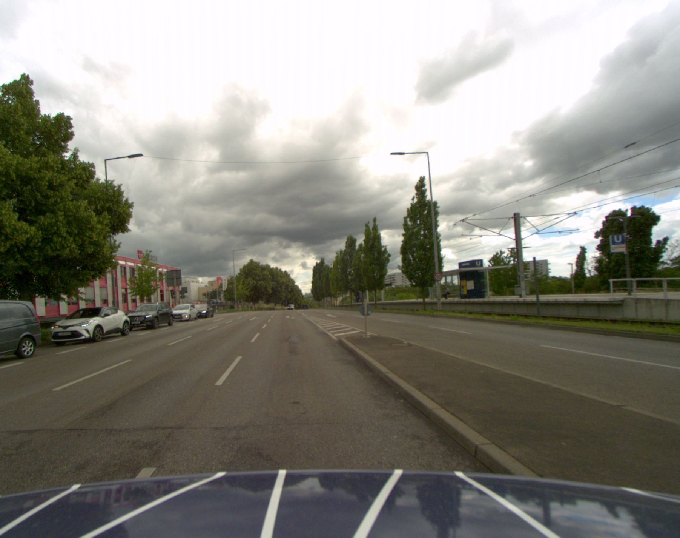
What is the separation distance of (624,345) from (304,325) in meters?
13.4

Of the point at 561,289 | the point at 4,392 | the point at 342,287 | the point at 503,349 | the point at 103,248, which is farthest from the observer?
the point at 561,289

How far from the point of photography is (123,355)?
31.7ft

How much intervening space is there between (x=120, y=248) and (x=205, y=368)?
15119mm

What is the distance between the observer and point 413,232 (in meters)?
27.7

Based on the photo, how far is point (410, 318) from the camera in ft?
74.0

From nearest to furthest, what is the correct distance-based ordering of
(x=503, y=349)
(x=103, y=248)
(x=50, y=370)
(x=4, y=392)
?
(x=4, y=392) < (x=50, y=370) < (x=503, y=349) < (x=103, y=248)

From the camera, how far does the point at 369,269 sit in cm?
3778

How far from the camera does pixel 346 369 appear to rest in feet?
25.0

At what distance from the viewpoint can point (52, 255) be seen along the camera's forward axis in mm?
12344

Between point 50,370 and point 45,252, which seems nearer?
point 50,370

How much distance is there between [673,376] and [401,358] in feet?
15.2

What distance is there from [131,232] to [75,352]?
8.53 metres

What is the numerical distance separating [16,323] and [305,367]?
29.1ft

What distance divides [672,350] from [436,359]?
248 inches

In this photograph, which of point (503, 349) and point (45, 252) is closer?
point (503, 349)

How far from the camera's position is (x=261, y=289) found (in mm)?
73256

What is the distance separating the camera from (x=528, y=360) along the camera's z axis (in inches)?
340

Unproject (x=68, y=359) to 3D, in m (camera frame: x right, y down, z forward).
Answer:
(-8.30, 2.73, 9.08)

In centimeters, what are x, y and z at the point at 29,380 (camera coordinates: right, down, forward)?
(-698, 248, 652)

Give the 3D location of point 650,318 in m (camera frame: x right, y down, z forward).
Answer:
(13.84, 2.39, 18.16)

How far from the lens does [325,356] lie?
9335 millimetres

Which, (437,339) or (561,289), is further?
(561,289)
